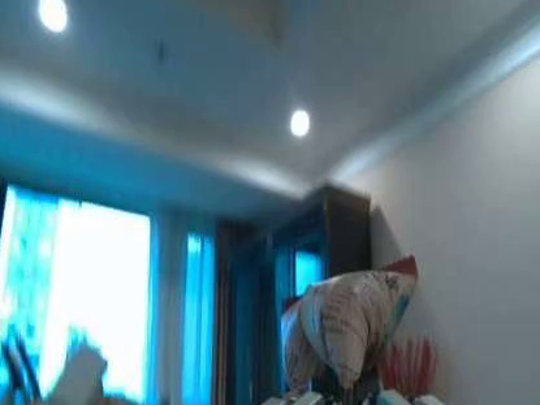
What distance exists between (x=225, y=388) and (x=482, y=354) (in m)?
2.803

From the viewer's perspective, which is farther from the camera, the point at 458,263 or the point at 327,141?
the point at 327,141

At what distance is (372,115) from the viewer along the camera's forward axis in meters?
3.158

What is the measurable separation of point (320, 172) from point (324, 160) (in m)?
0.117

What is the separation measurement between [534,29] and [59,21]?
2678mm

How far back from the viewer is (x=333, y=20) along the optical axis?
2509mm

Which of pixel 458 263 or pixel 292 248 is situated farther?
pixel 292 248

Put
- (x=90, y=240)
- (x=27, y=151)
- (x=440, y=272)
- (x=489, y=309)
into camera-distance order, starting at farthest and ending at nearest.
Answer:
(x=90, y=240)
(x=27, y=151)
(x=440, y=272)
(x=489, y=309)

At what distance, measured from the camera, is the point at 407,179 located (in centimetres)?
291.7

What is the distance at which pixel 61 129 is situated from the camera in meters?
3.001

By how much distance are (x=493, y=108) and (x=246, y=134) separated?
73.07 inches

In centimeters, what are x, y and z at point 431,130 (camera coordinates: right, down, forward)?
(109.4, -36.6, 280.2)

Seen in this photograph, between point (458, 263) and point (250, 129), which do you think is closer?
point (458, 263)

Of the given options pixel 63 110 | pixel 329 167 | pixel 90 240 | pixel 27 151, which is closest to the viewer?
pixel 63 110

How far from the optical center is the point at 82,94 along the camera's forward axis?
2993 mm

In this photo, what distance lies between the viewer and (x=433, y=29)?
2477 mm

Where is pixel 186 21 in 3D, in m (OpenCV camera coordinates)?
(-0.471, -0.778, 2.568)

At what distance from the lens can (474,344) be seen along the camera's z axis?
221.7cm

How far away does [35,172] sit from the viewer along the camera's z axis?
4025 mm

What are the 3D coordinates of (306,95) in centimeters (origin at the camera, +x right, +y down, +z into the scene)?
(26.4, -56.5, 304.3)

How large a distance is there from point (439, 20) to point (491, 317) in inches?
51.20

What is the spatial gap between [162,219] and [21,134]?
1628mm

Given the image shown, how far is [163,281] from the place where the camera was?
4417 millimetres
